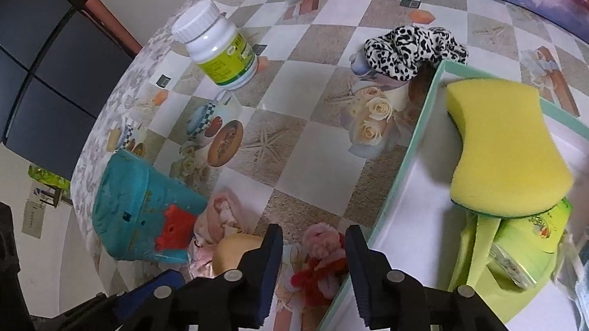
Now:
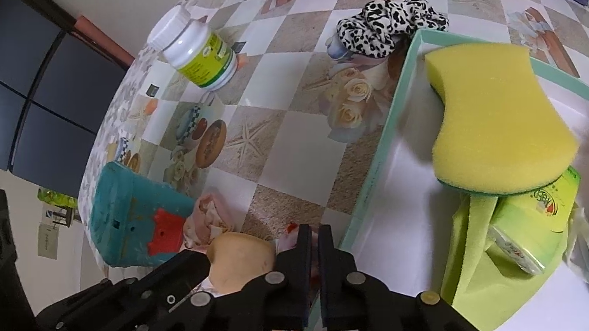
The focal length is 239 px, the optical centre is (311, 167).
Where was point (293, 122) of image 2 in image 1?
[314, 132]
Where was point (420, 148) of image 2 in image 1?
[433, 169]
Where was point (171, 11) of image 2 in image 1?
[199, 4]
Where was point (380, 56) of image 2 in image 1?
[402, 79]
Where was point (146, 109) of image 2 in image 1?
[155, 99]
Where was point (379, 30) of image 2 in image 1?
[406, 56]
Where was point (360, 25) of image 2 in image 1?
[387, 47]
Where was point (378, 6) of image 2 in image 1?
[407, 32]
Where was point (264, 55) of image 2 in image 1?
[286, 61]
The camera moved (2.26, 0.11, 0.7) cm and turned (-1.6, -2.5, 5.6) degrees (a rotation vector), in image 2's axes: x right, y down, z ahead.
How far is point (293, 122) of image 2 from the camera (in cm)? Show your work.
Same point in image 1: (314, 132)
Lens distortion: small
Corrected for the turn = (314, 132) rotated by (1.6, 2.5, -5.6) degrees = (321, 124)
Shift in x = 321 - 293 = 28 px
Pixels from centre = 321 - 311 = 10 px
Depth = (focal length × move right - pixels from centre × move ahead) / shift = (239 × 2.26 - 10 × 0.7) / 28 = (540.14 - 7) / 28 = 533.14 / 28 = 19.0 cm
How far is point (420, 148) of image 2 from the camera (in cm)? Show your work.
Same point in image 1: (433, 169)
Lens distortion: too large to triangulate
Estimated depth ≈ 14.2 cm
